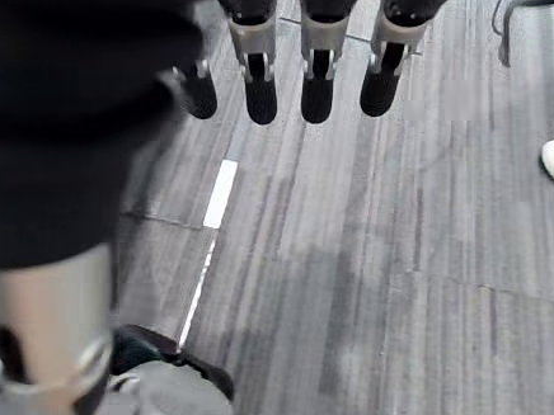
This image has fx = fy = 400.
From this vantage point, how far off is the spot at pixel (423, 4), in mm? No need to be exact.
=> ~98mm
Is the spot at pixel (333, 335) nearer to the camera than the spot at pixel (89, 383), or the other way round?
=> the spot at pixel (89, 383)
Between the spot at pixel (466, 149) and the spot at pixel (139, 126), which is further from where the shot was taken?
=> the spot at pixel (466, 149)
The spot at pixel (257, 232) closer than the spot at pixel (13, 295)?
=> no
